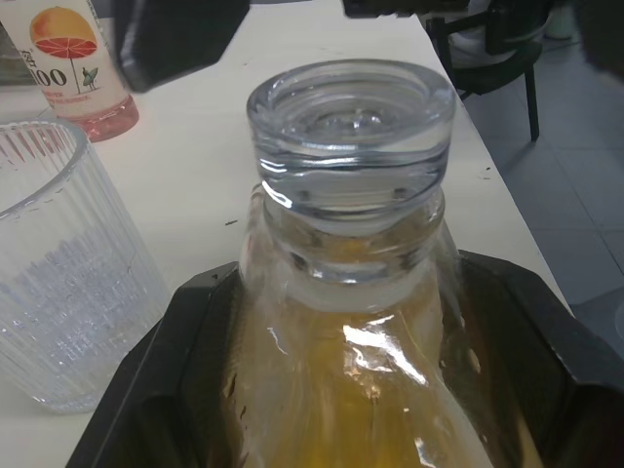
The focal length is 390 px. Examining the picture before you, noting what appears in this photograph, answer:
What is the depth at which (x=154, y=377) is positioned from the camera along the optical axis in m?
0.057

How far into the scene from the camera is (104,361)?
14.3 cm

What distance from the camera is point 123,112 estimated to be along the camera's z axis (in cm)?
32.0

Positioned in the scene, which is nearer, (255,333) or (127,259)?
(255,333)

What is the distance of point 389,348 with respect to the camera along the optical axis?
71 mm

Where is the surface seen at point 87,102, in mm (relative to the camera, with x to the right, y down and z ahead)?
(-176, -102, 297)

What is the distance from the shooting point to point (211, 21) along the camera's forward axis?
0.079m

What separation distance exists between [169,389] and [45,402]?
0.130 m

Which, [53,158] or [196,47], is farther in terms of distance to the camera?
[53,158]

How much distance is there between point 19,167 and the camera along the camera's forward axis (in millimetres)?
141

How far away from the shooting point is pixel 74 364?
0.445 feet

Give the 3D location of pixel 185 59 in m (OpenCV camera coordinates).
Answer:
(-0.025, -0.035, 0.077)

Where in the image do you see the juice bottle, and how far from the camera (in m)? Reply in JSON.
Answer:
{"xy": [68, 54], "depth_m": 0.276}

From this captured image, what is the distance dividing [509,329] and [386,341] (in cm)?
2.1

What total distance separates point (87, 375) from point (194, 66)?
123mm

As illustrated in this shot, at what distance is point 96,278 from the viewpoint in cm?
12.7

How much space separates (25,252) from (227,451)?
8.4 cm

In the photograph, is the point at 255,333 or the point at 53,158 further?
the point at 53,158
